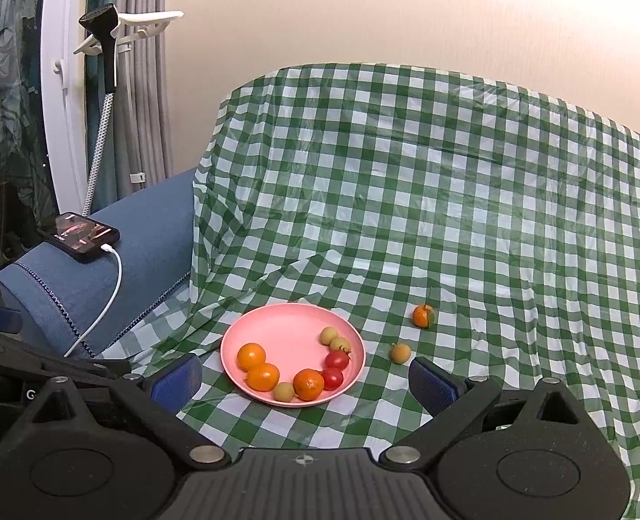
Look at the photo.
Find the distance between the stem at pixel <423, 316> and the camera. Measure in centimeters. Return JSON. -> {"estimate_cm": 51.6}
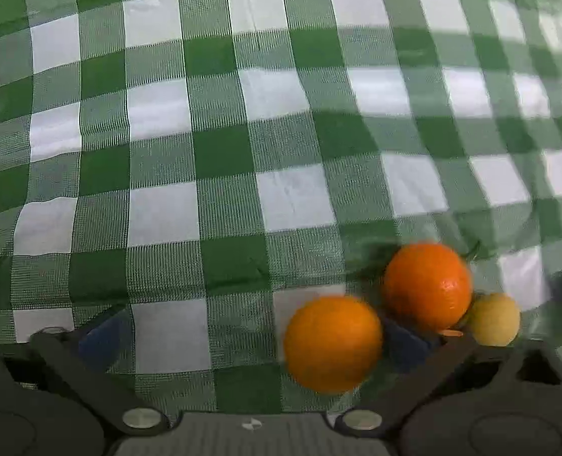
Find the distance between the checked cloth at pixel <213, 108> and the camera. Measure in centimeters. Return JSON. -> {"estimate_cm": 18.1}
